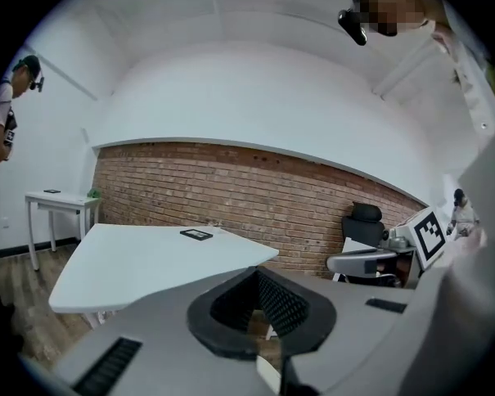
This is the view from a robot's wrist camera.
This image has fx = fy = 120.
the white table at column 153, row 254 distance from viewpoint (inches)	14
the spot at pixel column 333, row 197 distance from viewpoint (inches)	38
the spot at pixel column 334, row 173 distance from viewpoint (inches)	39
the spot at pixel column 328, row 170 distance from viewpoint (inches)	39
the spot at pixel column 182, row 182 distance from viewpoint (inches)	41
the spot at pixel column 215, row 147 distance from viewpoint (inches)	41
